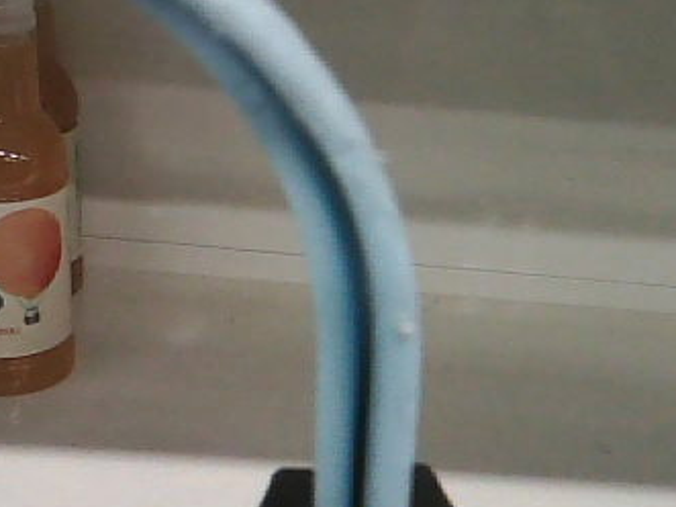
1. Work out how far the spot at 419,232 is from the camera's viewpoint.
646 mm
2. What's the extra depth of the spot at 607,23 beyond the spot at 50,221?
124 mm
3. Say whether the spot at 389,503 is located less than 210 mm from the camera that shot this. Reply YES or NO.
YES
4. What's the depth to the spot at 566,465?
478 mm
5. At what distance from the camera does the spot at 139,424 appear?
479 mm
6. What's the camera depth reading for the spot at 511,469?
471 mm
